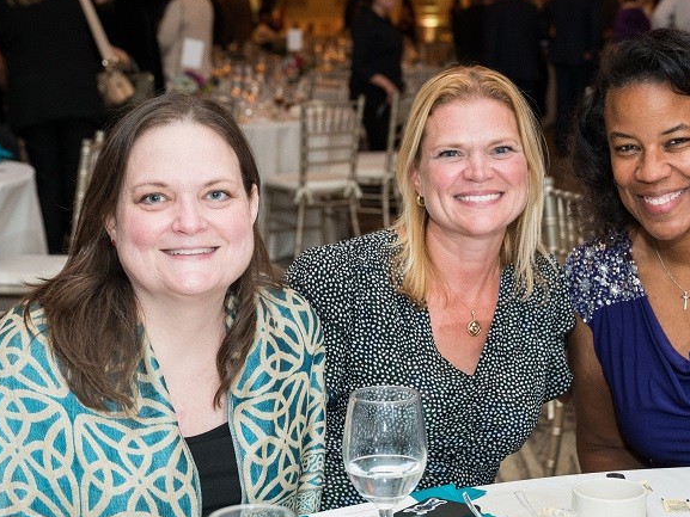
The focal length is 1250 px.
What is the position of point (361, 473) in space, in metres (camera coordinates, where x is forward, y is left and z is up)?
(1.41, -0.02, -0.24)

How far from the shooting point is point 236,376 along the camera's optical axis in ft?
6.38

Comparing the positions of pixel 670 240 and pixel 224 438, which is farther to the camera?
pixel 670 240

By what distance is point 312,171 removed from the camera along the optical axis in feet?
25.1

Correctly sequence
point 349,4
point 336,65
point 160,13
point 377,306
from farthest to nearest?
point 349,4 > point 336,65 > point 160,13 > point 377,306

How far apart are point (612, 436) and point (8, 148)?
4.56 metres

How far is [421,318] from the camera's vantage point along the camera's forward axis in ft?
7.66

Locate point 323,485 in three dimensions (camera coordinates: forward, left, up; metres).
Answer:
(2.25, 0.04, -0.41)

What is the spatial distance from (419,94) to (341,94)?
24.2 feet

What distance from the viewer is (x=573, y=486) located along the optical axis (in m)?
1.66

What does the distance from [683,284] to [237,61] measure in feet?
32.4

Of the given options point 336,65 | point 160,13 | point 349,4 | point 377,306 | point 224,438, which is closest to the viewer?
point 224,438

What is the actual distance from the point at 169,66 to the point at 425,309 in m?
7.17

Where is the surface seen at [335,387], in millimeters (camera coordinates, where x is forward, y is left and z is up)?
(2349, 18, -243)

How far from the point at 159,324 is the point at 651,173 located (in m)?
0.94

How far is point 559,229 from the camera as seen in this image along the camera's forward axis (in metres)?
3.82

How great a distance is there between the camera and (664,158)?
2.28 metres

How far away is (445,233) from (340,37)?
1413 cm

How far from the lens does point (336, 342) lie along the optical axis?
2.34 meters

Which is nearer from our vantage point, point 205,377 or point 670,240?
point 205,377

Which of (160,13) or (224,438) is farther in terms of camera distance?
(160,13)

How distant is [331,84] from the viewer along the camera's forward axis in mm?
11239

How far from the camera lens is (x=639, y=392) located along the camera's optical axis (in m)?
2.37
